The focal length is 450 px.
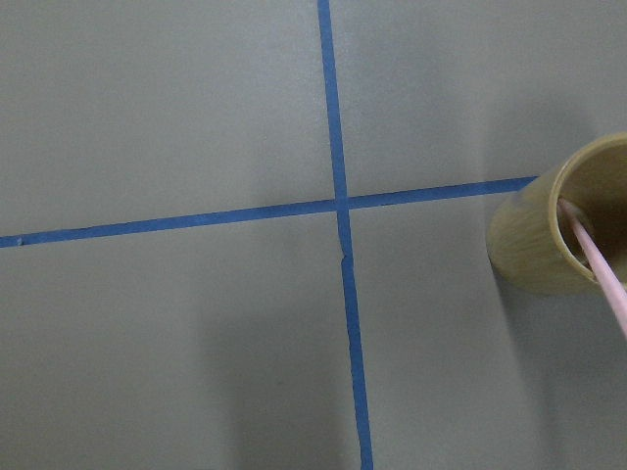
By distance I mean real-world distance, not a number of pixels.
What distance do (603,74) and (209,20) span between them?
331 mm

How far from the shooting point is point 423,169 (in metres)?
0.36

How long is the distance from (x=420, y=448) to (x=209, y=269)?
21.7 cm

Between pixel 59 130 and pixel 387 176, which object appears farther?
pixel 59 130

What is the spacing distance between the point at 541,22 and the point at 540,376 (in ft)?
0.92

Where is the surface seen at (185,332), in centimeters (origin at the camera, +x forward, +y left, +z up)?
(37.4, 10.7, -8.2)

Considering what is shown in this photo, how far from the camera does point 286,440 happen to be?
1.164 feet

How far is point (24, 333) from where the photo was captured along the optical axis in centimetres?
39.2

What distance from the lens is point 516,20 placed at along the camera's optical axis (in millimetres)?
368

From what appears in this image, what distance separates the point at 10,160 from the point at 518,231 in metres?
0.43

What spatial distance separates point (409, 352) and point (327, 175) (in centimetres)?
15.5

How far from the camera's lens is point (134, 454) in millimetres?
369

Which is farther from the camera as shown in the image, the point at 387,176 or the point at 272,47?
the point at 272,47

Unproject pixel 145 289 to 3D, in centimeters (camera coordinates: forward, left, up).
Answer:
(38.3, 14.3, -4.7)

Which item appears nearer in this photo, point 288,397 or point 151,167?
point 288,397

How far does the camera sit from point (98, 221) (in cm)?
39.4

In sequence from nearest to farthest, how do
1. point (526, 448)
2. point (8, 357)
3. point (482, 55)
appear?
point (526, 448)
point (482, 55)
point (8, 357)

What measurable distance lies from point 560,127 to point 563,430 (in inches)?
9.00

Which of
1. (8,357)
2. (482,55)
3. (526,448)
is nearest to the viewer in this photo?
(526,448)

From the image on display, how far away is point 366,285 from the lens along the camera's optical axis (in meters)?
0.36

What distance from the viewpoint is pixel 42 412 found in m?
0.38

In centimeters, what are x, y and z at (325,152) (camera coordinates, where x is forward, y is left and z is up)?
(37.6, -0.9, 6.7)

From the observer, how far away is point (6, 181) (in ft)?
1.34
